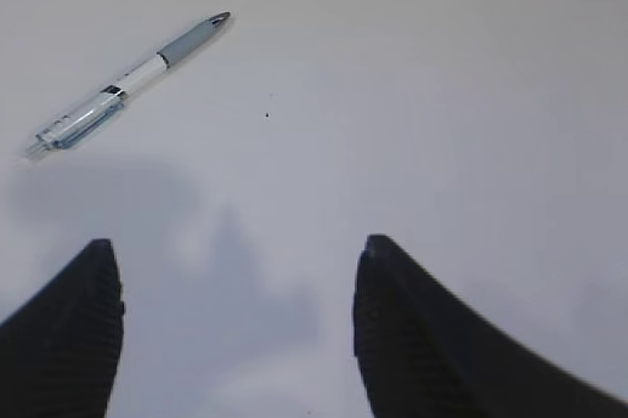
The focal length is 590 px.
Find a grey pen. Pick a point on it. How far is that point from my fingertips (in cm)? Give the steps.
Where the fingertips would meet: pixel (235, 253), depth ≈ 12.1 cm
Grey pen: pixel (86, 116), depth ≈ 32.8 cm
Forward = object depth - fingertip depth = 32.8 - 12.1 = 20.7 cm
Right of the fingertips ≈ -8.4 cm
Down from the fingertips ≈ -3.2 cm
Total distance = sqrt(forward^2 + right^2 + down^2) = sqrt(20.7^2 + (-8.4)^2 + (-3.2)^2) = 22.6 cm
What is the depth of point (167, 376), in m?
0.28
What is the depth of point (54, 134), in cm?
32.2
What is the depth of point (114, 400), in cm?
27.5
